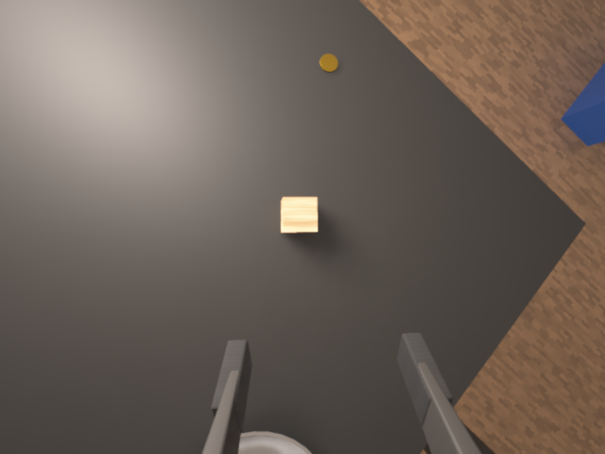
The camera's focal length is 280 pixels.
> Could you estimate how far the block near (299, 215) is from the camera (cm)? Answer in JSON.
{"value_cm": 23.7}
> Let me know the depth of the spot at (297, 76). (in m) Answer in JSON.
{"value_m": 0.272}
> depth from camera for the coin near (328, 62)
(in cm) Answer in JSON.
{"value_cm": 27.4}
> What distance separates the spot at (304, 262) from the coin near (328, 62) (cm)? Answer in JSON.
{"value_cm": 19.9}
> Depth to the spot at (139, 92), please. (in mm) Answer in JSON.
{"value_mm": 252}
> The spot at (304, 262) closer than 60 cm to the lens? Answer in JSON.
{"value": true}
